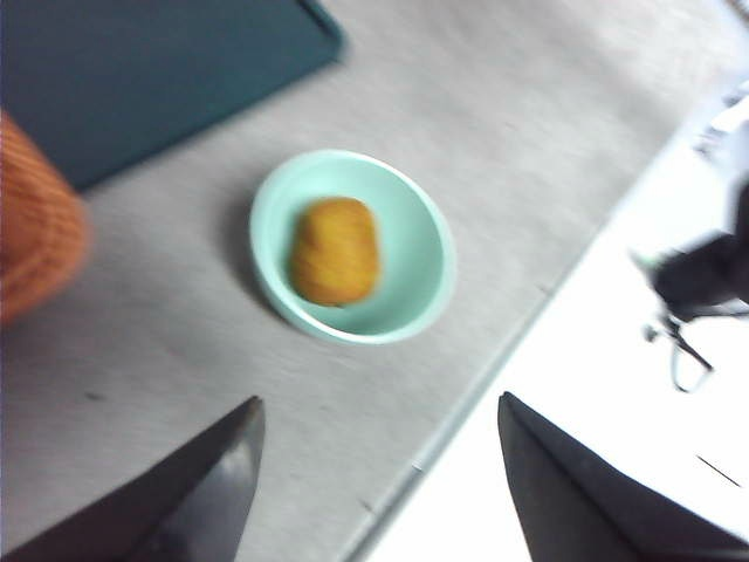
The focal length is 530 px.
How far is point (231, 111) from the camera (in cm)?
35.9
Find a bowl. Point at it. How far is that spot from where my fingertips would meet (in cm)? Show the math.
Where the fingertips would meet: pixel (387, 409), depth: about 12.3 cm
Bowl: pixel (412, 293), depth: about 33.9 cm
Ahead = object depth - fingertip depth = 33.9 - 12.3 = 21.6 cm
Right of the fingertips: about 1.8 cm
Down from the fingertips: about -2.2 cm
Straight-line distance = sqrt(ahead^2 + right^2 + down^2) = sqrt(21.6^2 + 1.8^2 + (-2.2)^2) = 21.8 cm
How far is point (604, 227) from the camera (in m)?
0.488
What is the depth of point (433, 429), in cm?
34.2
